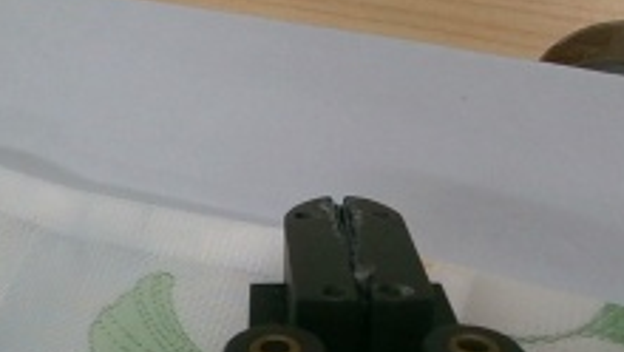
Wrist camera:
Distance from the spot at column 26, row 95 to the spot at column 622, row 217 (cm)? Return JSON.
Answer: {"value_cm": 14.8}
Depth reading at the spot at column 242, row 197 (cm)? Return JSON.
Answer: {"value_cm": 13.7}
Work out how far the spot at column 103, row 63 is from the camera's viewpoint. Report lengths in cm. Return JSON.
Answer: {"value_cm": 16.7}
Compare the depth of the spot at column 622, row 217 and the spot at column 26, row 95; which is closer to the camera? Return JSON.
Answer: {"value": "spot at column 622, row 217"}
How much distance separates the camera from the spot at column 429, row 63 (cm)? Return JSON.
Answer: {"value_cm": 14.5}
